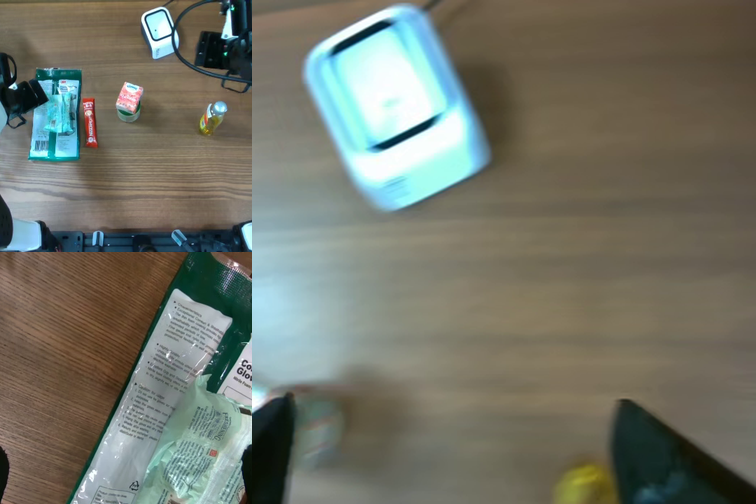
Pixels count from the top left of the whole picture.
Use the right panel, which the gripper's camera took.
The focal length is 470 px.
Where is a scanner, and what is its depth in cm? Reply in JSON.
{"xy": [397, 108], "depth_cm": 34.4}
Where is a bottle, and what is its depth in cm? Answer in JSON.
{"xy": [586, 488], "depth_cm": 32.5}
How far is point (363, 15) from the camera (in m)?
0.452
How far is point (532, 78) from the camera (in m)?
0.404
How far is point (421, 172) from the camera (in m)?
0.360
